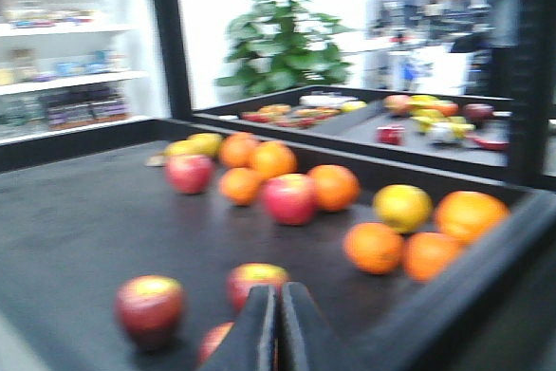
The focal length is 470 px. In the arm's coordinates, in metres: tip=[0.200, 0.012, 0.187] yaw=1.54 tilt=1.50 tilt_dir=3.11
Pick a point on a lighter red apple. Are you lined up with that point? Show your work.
Lighter red apple: at (150, 301)
Going straight down, the gripper lands: below the picture
Offset right in the picture ≈ -0.129 m
Offset up in the picture ≈ 0.320 m
Picture right, in the arm's axes = (cos(yaw), sin(yaw)) = (cos(1.54), sin(1.54)) = (0.031, 1.000)
Picture up, in the arm's axes = (-sin(yaw), cos(yaw)) = (-1.000, 0.031)
Move = offset right × picture right + offset up × picture up = -0.129 × (0.031, 1.000) + 0.320 × (-1.000, 0.031) = (-0.324, -0.119) m
New position = tip + move = (0.200, 0.012) + (-0.324, -0.119) = (-0.124, -0.107) m
Distance to move = √((-0.324)² + (-0.119)²) = 0.345 m
Lined up (within 0.02 m)? 0.345 ≥ 0.02, so no
